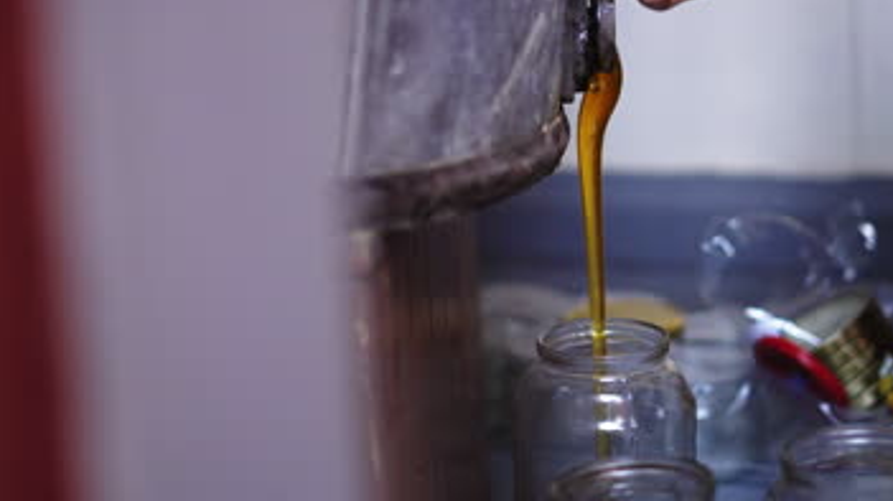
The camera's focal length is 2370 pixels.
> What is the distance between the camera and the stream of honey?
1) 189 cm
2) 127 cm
2) 127 cm
